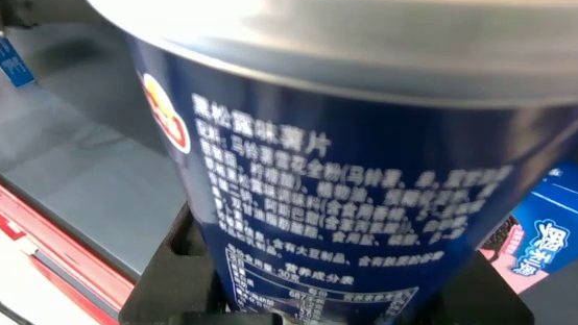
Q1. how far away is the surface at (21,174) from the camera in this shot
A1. ~0.384 m

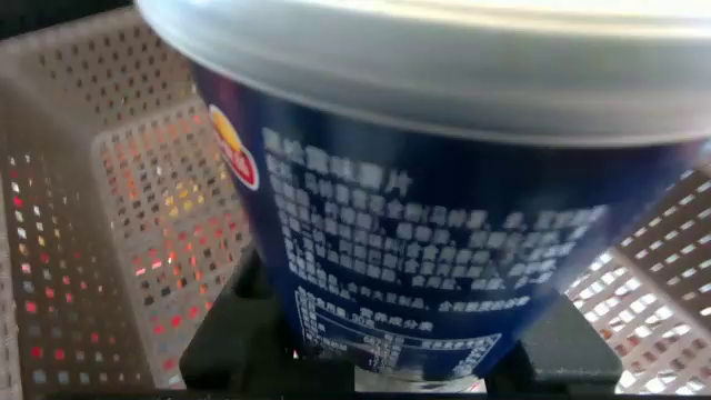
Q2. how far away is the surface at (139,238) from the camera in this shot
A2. ~0.259 m

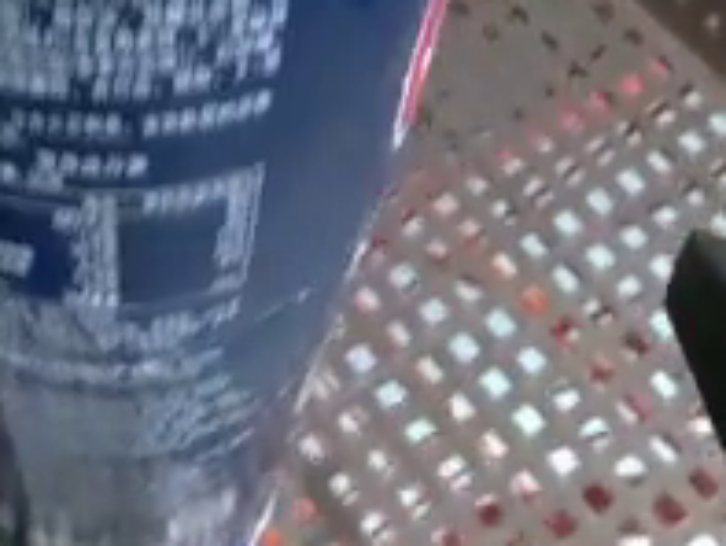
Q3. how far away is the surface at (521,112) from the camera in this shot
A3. ~0.329 m

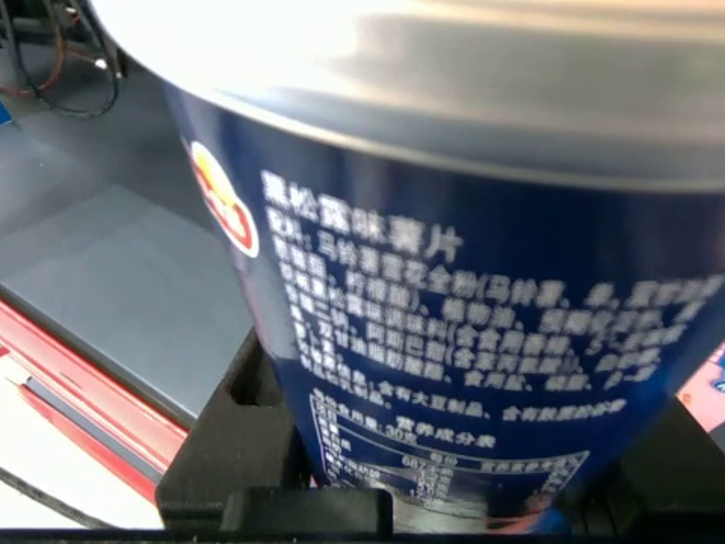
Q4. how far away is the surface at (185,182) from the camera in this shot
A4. ~0.440 m

